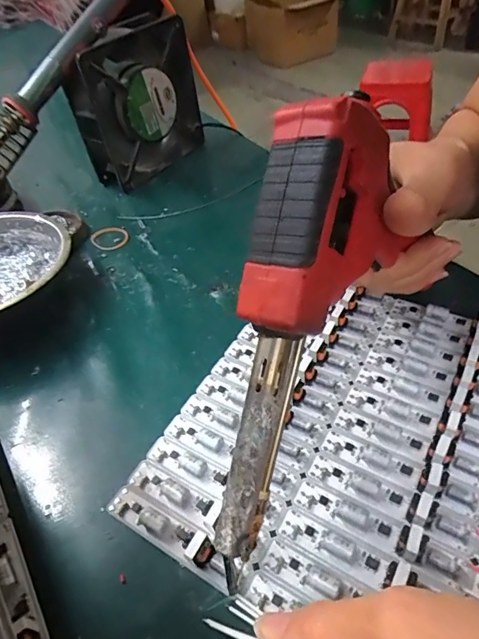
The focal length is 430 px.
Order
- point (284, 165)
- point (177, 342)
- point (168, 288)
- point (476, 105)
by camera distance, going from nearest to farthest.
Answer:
point (284, 165)
point (177, 342)
point (168, 288)
point (476, 105)

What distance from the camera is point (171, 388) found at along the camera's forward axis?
0.830 ft

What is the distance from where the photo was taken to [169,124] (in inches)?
16.57

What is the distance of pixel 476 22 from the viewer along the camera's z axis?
7.319ft

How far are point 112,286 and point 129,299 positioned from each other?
0.080 ft

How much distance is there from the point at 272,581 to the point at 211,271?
0.675 ft

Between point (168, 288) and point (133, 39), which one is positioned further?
point (133, 39)

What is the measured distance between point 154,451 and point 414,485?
0.128 metres

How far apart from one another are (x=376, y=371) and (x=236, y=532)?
124 mm

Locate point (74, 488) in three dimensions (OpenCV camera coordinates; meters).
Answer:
(-0.083, 0.085, 0.217)

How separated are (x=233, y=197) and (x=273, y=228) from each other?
254 mm

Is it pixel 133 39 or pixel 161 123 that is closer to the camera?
pixel 133 39

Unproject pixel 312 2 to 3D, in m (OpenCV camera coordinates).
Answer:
(0.359, -1.551, 2.143)

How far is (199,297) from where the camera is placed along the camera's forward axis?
0.305 metres

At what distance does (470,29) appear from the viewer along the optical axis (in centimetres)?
221.9

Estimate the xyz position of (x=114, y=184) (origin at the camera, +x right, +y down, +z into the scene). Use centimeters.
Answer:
(-12.5, -13.5, 43.5)

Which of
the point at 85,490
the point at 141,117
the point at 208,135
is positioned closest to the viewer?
the point at 85,490

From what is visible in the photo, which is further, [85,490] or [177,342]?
[177,342]

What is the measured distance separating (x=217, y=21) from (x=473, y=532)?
2569 millimetres

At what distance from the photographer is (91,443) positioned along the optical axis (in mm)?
236

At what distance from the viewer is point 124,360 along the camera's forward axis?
273 mm

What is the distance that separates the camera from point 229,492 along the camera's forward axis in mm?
161

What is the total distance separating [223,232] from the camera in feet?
1.171
